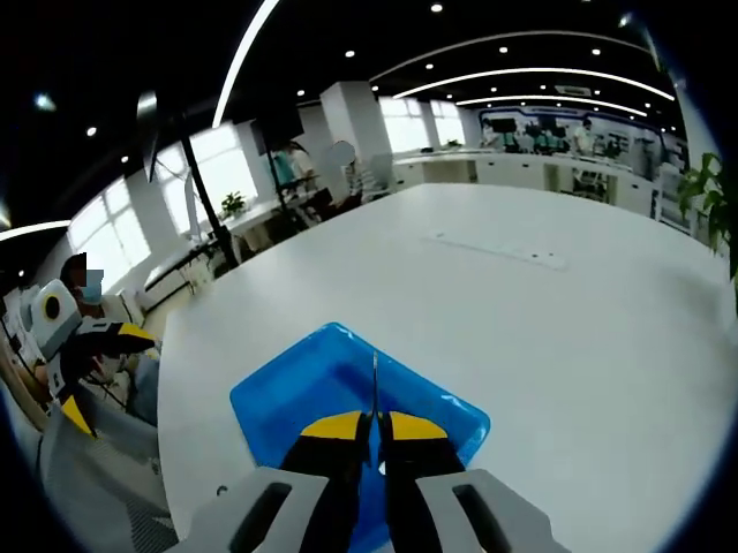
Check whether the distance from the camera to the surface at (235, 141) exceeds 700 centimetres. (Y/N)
N
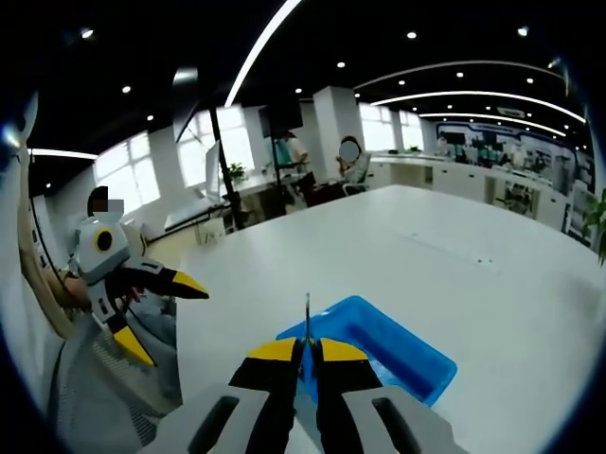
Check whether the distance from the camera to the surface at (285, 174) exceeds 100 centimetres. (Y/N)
Y
